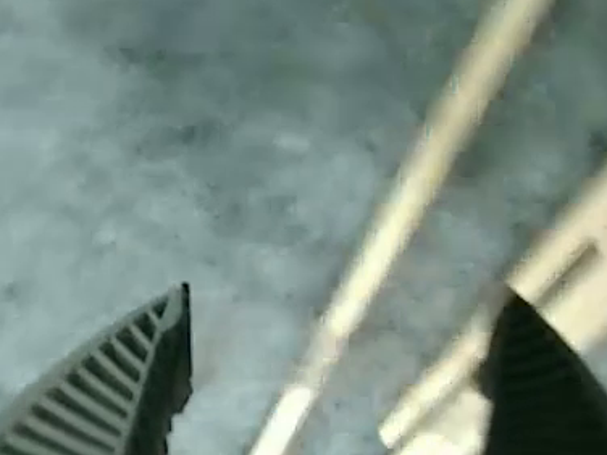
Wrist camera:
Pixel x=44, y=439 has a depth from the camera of 9 cm.
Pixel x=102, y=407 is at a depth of 9 cm.
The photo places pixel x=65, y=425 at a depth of 9 cm.
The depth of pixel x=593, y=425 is 10 cm.
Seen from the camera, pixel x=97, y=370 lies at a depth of 10 cm.
